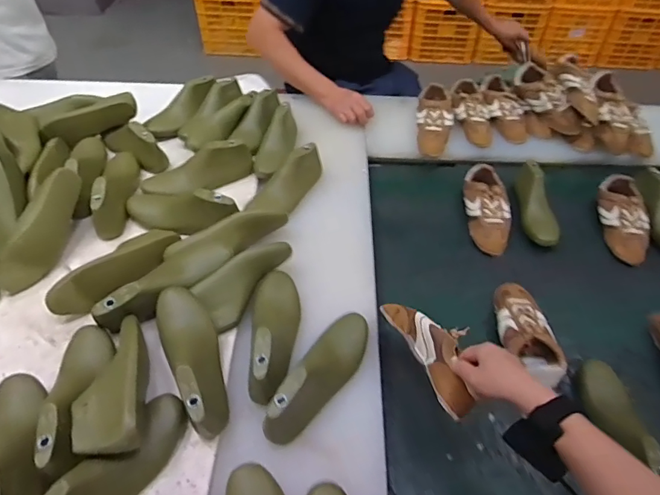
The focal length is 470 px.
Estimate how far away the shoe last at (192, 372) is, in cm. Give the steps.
Edge pixels: (169, 287), (218, 435)
Physical span parallel to the image plane ≈ 22.2 cm
Span in pixels = √((218 - 169)² + (435 - 287)²) = 156 px
Depth = focal length · physical span / span in pixels = 470 · 22.2 / 156 = 66.9 cm
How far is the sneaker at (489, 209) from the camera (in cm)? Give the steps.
Edge pixels: (479, 163), (496, 256)
Physical span parallel to the image plane ≈ 20.5 cm
Span in pixels = √((496 - 479)² + (256 - 163)²) = 95 px
Depth = focal length · physical span / span in pixels = 470 · 20.5 / 95 = 101.4 cm
